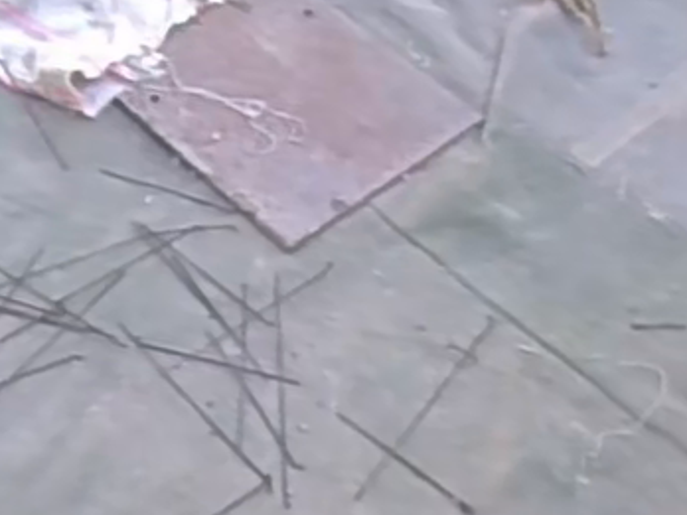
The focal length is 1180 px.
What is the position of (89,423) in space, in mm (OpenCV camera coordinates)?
(-200, 131, 911)

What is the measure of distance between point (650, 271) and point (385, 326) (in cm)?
24.7

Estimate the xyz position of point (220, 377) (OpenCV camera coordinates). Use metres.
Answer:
(-0.102, 0.098, 0.954)

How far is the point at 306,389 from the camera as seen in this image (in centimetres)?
96.6

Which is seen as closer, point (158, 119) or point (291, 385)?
point (291, 385)

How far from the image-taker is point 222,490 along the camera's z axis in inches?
34.94

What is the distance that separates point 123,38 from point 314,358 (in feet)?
1.273

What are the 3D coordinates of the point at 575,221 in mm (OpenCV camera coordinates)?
(205, -31, 1109)

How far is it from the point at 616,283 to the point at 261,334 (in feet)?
1.046

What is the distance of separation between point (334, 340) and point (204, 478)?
6.98 inches

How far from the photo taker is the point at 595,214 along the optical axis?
3.677ft

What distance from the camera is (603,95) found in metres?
1.225

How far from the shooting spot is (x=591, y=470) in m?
0.957

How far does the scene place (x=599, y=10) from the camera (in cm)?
129.7

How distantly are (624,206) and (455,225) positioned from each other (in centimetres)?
16.6

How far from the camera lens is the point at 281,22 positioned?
1.211 meters

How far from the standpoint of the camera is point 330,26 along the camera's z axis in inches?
47.89

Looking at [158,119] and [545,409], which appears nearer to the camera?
[545,409]

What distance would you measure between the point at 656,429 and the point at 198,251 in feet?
1.327

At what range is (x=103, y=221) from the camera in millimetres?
1034

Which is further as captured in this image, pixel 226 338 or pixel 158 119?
pixel 158 119
